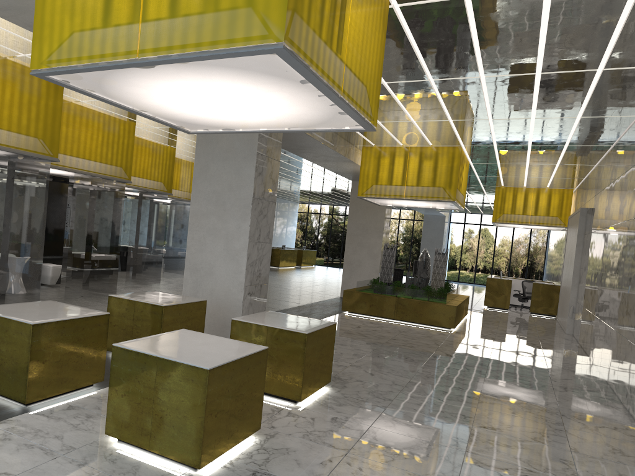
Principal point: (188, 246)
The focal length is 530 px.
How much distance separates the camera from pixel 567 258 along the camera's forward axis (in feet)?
72.3

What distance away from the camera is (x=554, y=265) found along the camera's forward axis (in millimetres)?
31933

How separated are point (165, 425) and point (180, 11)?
4179 mm

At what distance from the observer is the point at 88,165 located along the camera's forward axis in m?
16.1

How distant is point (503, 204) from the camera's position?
1000 inches

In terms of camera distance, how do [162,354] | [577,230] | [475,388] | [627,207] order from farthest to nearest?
1. [577,230]
2. [627,207]
3. [475,388]
4. [162,354]

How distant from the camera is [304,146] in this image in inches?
641

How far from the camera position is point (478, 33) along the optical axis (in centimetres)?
800

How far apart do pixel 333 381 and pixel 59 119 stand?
8623mm

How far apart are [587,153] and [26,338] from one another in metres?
17.3

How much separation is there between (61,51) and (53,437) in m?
4.35

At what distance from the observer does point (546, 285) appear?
24281 mm

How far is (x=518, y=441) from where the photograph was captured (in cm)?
743

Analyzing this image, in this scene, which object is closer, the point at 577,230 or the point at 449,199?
the point at 449,199

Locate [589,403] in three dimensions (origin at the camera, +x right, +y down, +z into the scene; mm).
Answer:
(7405, 2922, 9799)

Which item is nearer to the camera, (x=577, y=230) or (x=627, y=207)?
(x=627, y=207)

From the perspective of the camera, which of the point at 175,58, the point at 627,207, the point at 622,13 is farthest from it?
the point at 627,207

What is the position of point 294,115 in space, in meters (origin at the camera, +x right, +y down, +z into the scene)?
(1.39, -1.70, 6.91)

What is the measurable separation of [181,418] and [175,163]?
21014 mm

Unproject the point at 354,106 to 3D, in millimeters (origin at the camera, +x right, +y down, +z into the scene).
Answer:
(1977, -1665, 6303)

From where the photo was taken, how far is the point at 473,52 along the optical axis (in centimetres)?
878

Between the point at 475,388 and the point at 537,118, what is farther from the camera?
the point at 537,118

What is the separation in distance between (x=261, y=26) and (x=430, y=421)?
6414mm
